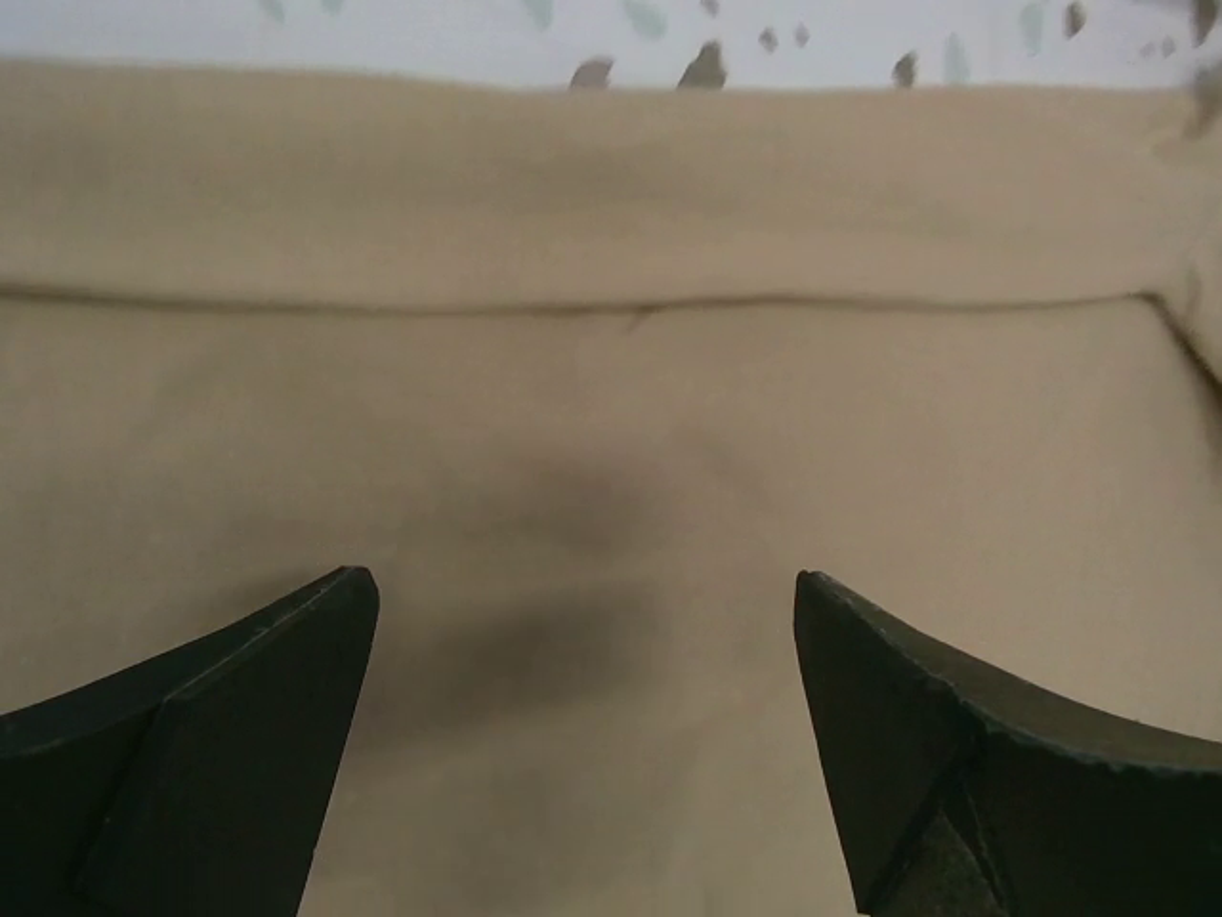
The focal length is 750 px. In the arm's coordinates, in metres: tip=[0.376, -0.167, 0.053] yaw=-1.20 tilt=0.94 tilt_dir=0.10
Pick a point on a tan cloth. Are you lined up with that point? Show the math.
Tan cloth: pixel (587, 363)
Spot straight below the gripper: (535, 571)
Offset right in the picture ≈ 0.013 m
Offset up in the picture ≈ 0.052 m
Picture right, in the arm's axes = (cos(yaw), sin(yaw)) = (cos(-1.20), sin(-1.20)) = (0.362, -0.932)
Picture up, in the arm's axes = (-sin(yaw), cos(yaw)) = (0.932, 0.362)
Move = offset right × picture right + offset up × picture up = 0.013 × (0.362, -0.932) + 0.052 × (0.932, 0.362) = (0.053, 0.007) m
New position = tip + move = (0.376, -0.167) + (0.053, 0.007) = (0.429, -0.160) m
Length of the move = √(0.053² + 0.007²) = 0.053 m
Lined up (within 0.02 m)? 0.053 ≥ 0.02, so no
